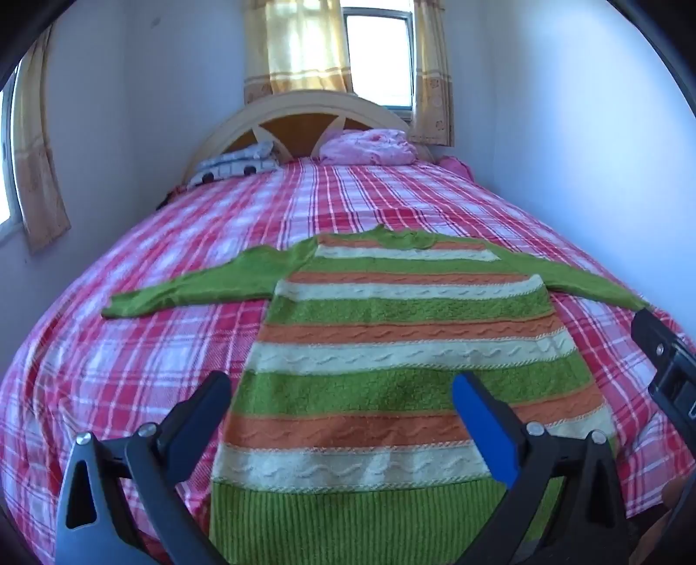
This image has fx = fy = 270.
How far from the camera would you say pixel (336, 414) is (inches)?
I'd say 8.7 inches.
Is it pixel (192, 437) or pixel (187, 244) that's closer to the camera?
Closer: pixel (192, 437)
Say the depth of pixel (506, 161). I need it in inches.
About 63.7 inches.
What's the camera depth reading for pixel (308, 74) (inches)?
Around 52.9 inches.
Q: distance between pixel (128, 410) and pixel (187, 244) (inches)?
19.0 inches or so.
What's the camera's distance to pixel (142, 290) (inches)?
Pixel (142, 290) sits about 16.9 inches away.
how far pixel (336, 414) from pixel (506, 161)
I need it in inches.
Around 89.1 inches, point to point.
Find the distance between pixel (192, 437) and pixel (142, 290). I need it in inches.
The distance is about 19.8 inches.
